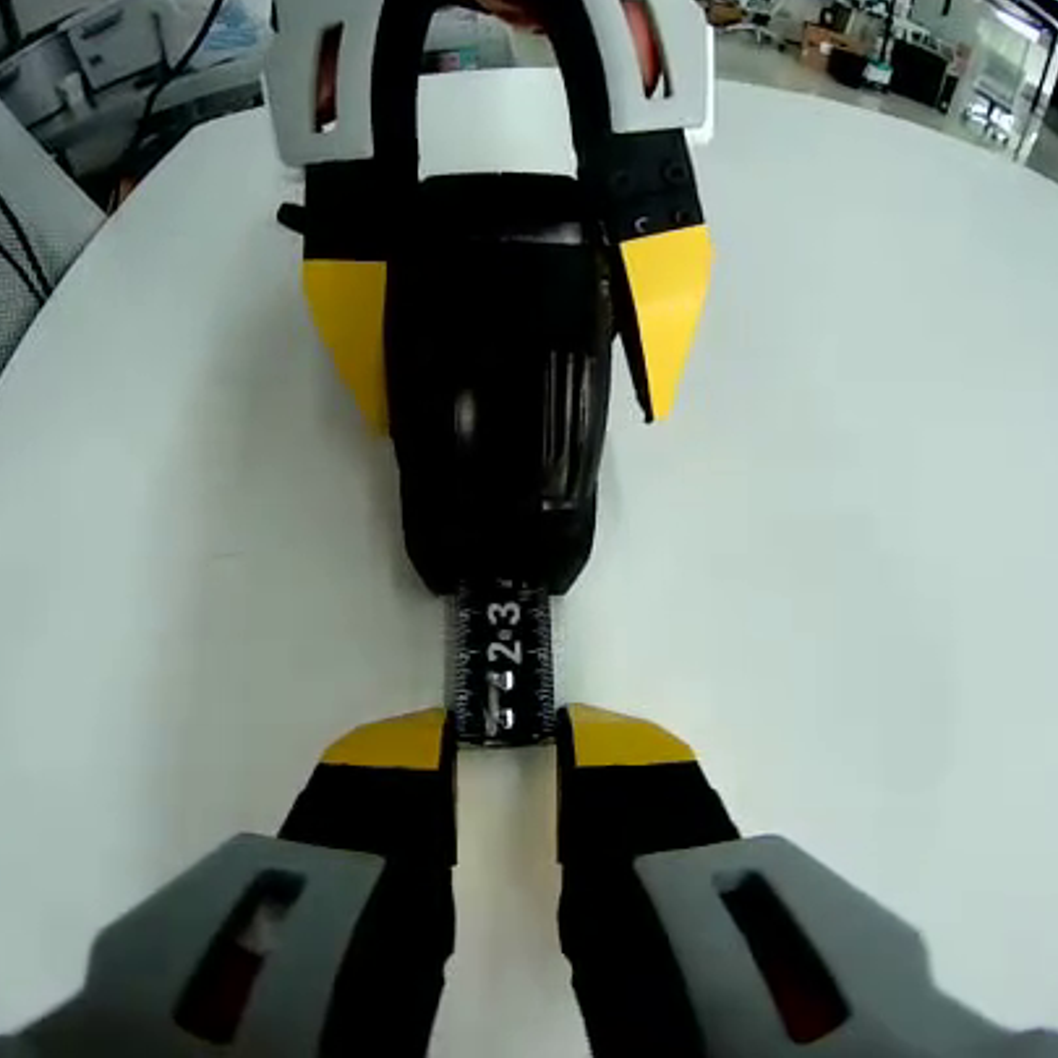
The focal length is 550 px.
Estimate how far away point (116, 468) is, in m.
0.172
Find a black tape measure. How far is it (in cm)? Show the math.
Location: (497, 620)
Edges: (450, 663), (552, 663)
Apparent size = 552 − 450 = 102 px
Actual size ≈ 2.3 cm
Depth = focal length × actual size ÷ apparent size = 550 × 2.3 ÷ 102 = 12.4 cm
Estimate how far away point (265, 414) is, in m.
0.184
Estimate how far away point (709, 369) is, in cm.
19.2
